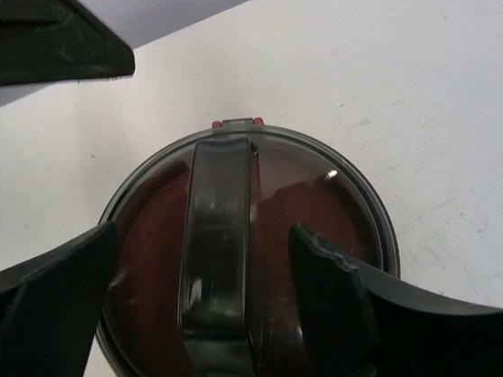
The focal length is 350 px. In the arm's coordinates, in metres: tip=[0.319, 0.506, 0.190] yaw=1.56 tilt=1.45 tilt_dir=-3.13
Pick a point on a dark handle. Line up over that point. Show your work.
Dark handle: pixel (213, 324)
Spot straight below the gripper: (202, 232)
Gap right in the picture ≈ 0.009 m
Gap up in the picture ≈ -0.041 m
Picture right, in the arm's axes = (cos(yaw), sin(yaw)) = (cos(1.56), sin(1.56)) = (0.011, 1.000)
Picture up, in the arm's axes = (-sin(yaw), cos(yaw)) = (-1.000, 0.011)
Move = gap right × picture right + gap up × picture up = 0.009 × (0.011, 1.000) + (-0.041) × (-1.000, 0.011) = (0.041, 0.009) m
Goal = tip + move = (0.319, 0.506) + (0.041, 0.009) = (0.360, 0.515) m
Distance to move = √(0.041² + 0.009²) = 0.042 m
Already lined up (within 0.02 m)? 0.042 ≥ 0.02, so no
